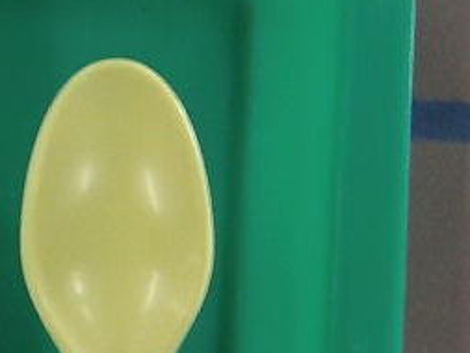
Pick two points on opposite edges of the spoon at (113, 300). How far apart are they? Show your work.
True size ≈ 3.2 cm
Opposite edges: (32, 300), (203, 300)
Apparent size = 203 - 32 = 171 px
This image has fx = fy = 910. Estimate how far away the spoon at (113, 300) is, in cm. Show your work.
Depth = focal length · true size / apparent size = 910 · 3.2 / 171 = 17.0 cm
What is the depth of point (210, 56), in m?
0.21
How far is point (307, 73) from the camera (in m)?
0.20
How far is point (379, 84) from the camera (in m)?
0.19
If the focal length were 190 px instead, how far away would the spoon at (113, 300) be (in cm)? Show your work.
Depth = focal length · true size / apparent size = 190 · 3.2 / 171 = 3.6 cm
